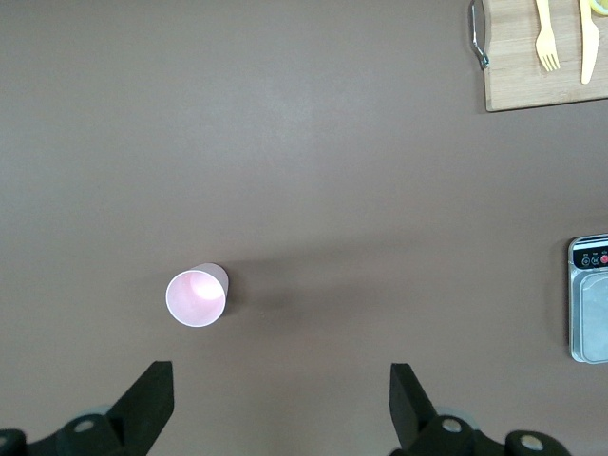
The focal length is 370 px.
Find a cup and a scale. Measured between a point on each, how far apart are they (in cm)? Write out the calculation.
Cup: at (197, 292), depth ≈ 54.2 cm
Scale: at (587, 252), depth ≈ 55.0 cm
Offset across the image ≈ 58.8 cm
Depth offset = 55.0 - 54.2 = 0.8 cm
Distance = √(offset across the image² + depth offset²) = √(58.8² + 0.8²) = 58.8 cm
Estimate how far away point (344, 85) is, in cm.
51.3
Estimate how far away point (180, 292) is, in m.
0.501
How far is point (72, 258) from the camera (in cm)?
53.7
